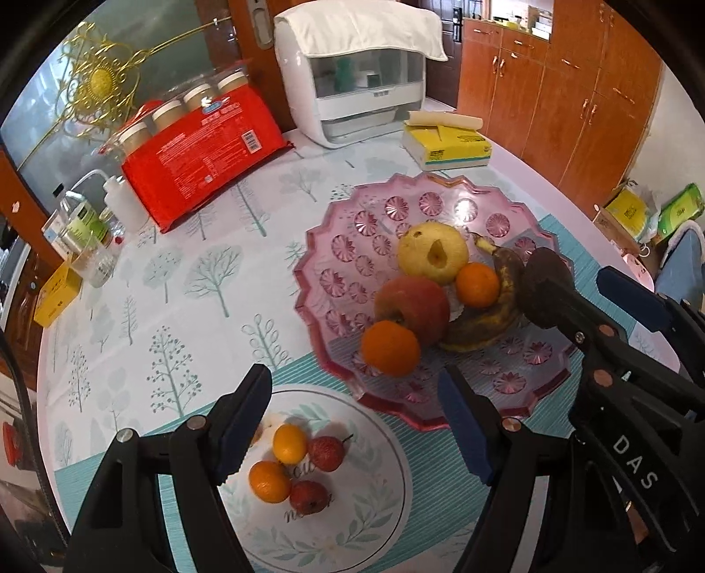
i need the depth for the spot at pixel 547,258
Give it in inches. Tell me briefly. About 7.6 in from the camera.
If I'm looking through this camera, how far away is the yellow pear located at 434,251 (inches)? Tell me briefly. 9.9 in, roughly.
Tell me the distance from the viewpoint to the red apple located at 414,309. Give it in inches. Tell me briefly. The depth is 8.2 in.
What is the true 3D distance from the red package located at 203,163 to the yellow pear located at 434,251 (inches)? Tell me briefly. approx 15.2 in
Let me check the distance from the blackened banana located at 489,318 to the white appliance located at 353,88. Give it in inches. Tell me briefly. Just about 16.3 in.
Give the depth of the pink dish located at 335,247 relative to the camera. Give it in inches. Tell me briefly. It's roughly 10.5 in from the lens.
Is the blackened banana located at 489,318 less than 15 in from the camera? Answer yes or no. Yes.
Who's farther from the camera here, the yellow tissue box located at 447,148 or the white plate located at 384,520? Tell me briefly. It would be the yellow tissue box.
